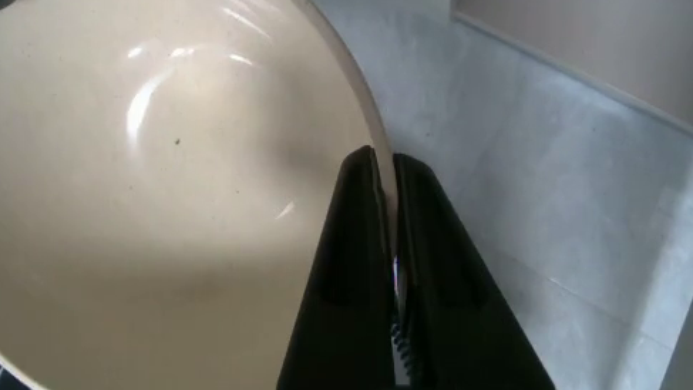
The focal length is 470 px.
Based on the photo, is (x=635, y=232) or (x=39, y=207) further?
(x=635, y=232)

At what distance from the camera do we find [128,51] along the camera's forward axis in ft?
0.598

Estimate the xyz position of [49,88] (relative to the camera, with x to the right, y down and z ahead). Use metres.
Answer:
(-0.117, -0.042, 0.183)

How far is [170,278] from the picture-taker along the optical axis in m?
0.199

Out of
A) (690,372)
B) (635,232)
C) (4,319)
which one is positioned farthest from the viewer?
(635,232)

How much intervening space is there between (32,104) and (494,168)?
63.3cm

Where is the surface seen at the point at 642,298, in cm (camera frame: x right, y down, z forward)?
(43.0, 15.0, 67.0)

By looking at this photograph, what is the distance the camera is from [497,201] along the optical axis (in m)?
0.709

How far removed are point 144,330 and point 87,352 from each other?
0.066 feet

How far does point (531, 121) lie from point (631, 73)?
0.148 meters

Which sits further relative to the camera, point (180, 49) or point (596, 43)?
point (596, 43)

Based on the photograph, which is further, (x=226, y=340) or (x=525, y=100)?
(x=525, y=100)

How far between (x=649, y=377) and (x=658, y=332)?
68 millimetres

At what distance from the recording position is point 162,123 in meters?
0.196

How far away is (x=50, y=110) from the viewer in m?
0.186

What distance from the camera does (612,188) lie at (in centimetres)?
67.4

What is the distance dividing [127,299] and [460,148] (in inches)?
23.65

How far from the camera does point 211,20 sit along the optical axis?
167 millimetres

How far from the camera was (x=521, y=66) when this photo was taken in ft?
2.273

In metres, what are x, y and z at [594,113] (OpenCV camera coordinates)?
(0.366, -0.121, 0.674)

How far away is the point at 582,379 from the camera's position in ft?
2.271

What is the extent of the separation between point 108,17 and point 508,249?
64.9 cm

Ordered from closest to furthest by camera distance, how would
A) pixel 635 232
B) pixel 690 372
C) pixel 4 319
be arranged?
pixel 4 319 → pixel 690 372 → pixel 635 232
